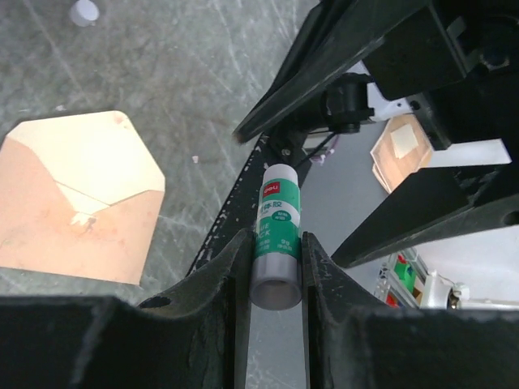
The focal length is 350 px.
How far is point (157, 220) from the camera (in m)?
0.42
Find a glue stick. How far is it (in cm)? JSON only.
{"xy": [274, 283], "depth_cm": 12.0}
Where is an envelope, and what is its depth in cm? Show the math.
Location: (64, 219)
Edge pixels: (53, 272), (73, 116)
Size in pixels = √((73 - 53)² + (272 - 116)²) = 157 px
Actual size ≈ 15.5 cm
Distance from the camera = focal length × actual size / size in pixels = 350 × 15.5 / 157 = 34.6 cm
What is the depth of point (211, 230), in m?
0.48
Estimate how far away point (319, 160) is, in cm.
66.4
